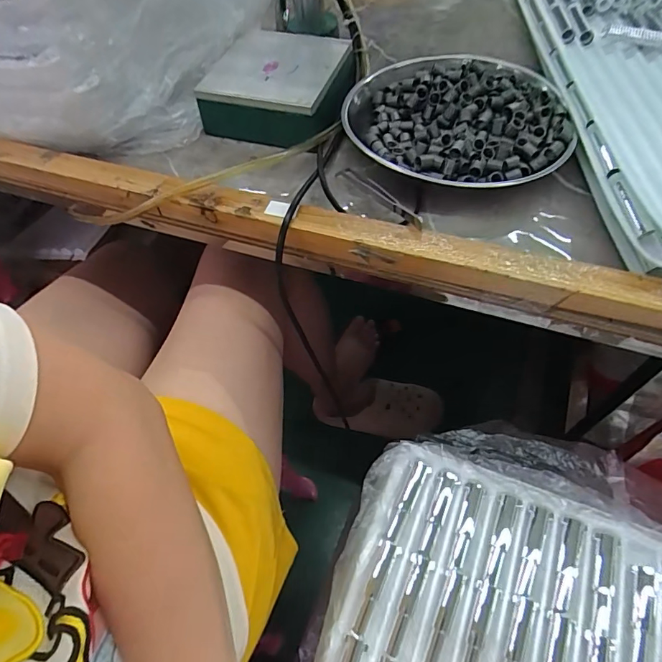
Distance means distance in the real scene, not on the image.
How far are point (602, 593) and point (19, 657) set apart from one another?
427 mm

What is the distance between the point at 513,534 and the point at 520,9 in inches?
23.45

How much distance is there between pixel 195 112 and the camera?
0.468 meters

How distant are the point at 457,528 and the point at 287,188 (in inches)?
14.41

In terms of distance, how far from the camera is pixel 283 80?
1.420 feet

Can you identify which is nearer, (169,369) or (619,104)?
(169,369)

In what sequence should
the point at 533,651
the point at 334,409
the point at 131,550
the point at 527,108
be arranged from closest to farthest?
1. the point at 131,550
2. the point at 533,651
3. the point at 527,108
4. the point at 334,409

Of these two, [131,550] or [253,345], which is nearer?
[131,550]

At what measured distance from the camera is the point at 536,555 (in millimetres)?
404

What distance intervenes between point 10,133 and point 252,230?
0.892ft

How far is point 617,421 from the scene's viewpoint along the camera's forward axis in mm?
508

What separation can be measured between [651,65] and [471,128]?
20.9cm

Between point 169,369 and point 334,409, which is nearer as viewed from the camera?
point 169,369

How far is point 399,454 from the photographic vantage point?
448 millimetres

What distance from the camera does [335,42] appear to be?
0.454 metres

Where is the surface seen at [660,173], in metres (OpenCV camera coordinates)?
(0.318, -0.152, 0.434)

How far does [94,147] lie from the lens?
447 mm

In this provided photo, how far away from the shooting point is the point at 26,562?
25.1 centimetres

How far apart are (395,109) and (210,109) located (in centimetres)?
18.4

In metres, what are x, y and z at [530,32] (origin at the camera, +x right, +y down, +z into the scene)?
(0.219, -0.327, 0.493)

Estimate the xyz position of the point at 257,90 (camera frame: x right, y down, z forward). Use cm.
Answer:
(-7.0, -23.1, 43.1)

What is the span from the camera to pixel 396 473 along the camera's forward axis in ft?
1.448

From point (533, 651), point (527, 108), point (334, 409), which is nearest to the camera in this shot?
point (533, 651)
